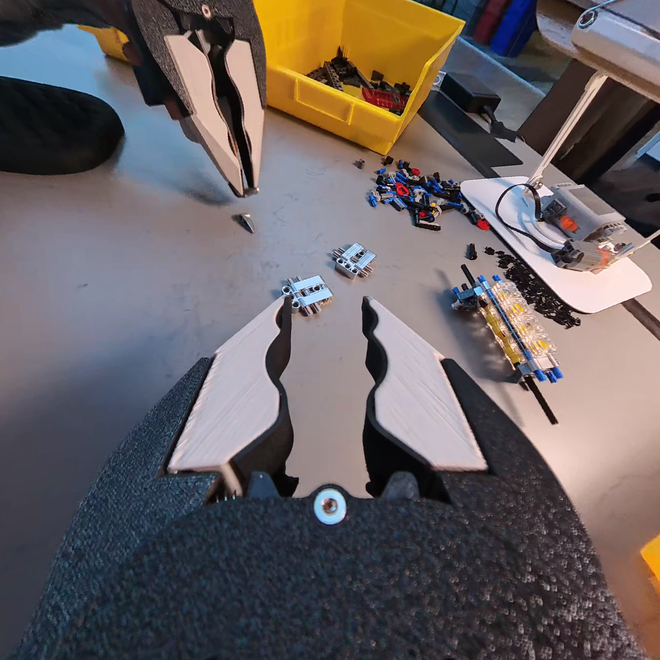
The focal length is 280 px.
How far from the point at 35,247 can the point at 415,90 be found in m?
0.39

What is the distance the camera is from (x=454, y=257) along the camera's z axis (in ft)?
0.98

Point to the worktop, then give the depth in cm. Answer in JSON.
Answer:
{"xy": [125, 321], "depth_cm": 19.4}

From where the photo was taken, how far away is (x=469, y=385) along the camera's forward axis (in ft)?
0.28

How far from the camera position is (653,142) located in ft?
8.08

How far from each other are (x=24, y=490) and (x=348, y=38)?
0.73 meters

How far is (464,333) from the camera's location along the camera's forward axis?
0.25 m

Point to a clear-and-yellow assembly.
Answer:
(514, 328)

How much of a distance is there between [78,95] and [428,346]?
42.5cm

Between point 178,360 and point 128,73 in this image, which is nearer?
point 178,360

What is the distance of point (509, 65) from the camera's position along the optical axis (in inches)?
138.15

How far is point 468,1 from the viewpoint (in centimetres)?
373.3

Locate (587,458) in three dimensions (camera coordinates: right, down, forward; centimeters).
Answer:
(19.2, 9.6, 20.6)

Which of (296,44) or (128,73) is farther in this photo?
(296,44)

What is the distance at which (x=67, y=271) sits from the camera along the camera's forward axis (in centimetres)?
20.5

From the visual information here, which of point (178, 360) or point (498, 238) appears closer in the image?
point (178, 360)

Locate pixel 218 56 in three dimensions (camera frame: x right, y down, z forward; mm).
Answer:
(-84, -205, 208)

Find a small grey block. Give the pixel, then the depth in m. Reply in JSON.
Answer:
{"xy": [310, 293], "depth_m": 0.228}

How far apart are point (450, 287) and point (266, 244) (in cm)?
18.2

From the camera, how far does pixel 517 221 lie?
351mm

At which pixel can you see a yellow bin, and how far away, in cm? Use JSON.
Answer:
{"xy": [360, 71], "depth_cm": 52.7}
